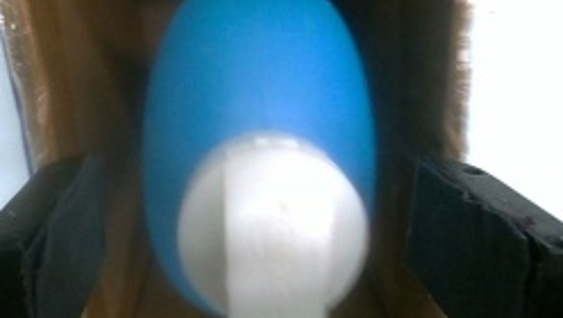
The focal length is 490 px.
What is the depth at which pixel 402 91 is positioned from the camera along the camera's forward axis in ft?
0.386

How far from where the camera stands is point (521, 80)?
0.286m

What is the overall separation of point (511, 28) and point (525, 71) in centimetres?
2.5

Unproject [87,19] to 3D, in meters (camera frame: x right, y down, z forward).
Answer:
(-0.061, -0.044, 0.147)

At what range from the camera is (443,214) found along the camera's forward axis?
0.092 m

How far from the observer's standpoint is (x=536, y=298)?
74mm

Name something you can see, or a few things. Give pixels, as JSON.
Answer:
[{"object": "white cap", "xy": [271, 230]}, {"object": "bottle", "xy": [259, 85]}]

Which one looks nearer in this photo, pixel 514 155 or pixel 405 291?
pixel 405 291

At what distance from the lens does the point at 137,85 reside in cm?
21.6

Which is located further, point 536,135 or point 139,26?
point 536,135

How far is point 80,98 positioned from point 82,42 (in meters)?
0.020

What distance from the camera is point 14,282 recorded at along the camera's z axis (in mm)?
62

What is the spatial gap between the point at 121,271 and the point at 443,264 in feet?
0.349

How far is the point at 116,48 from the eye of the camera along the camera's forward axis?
0.599ft

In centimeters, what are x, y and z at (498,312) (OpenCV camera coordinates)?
(3.2, 2.3, 8.1)

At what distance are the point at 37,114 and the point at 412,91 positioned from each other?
8.4 centimetres

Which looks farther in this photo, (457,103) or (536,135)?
(536,135)

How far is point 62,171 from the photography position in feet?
0.279
